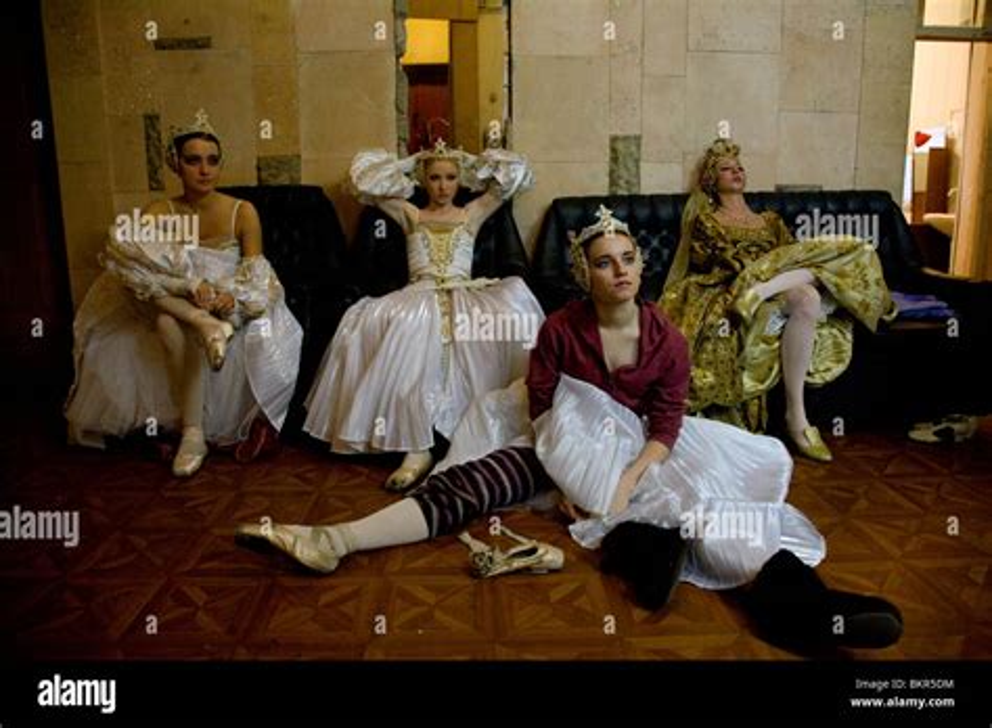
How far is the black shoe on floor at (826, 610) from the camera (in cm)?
186.2
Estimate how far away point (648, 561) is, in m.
2.152
